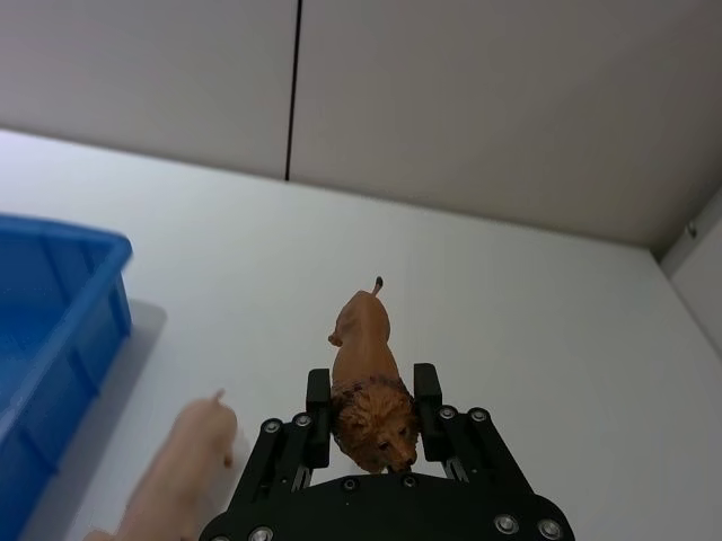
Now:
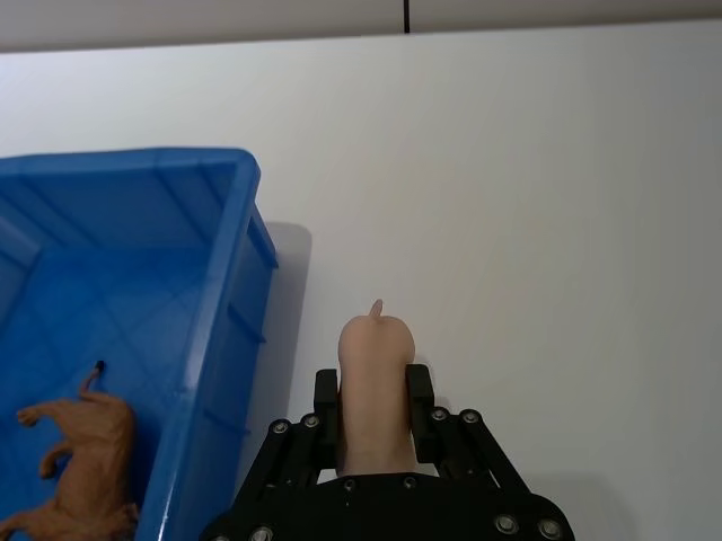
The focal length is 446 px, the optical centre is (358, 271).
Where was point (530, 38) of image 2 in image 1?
[375, 204]
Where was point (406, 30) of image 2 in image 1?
[286, 178]
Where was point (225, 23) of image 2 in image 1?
[140, 137]
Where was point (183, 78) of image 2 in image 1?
[88, 170]
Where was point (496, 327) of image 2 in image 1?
[299, 407]
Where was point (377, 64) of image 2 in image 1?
[257, 197]
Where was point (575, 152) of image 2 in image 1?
[388, 288]
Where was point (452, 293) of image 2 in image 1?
[271, 377]
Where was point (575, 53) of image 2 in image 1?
[403, 221]
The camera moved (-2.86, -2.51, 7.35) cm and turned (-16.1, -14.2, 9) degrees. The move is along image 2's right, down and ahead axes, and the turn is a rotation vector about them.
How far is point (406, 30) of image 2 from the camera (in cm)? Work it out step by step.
Same point in image 1: (286, 178)
Lens distortion: small
With the camera's turn undone = (286, 178) rotated by (16.1, 14.2, -9) degrees = (370, 43)
Parallax in x = 370 − 406 = -36 px
Pixels from centre = 370 − 358 = 12 px
Depth = (focal length × move right − pixels from centre × move ahead) / parallax = (446 × (-2.86) − 12 × 7.35) / (-36) = (-1275.56 − 88.2) / (-36) = -1363.76 / (-36) = 37.9 cm
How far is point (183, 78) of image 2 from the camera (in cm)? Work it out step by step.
Same point in image 1: (88, 170)
Lens distortion: small
With the camera's turn undone = (88, 170) rotated by (16.1, 14.2, -9) degrees = (184, 83)
Parallax in y = 83 − 78 = 5 px, too small to triangulate
Depth by eye ≈ 37.8 cm
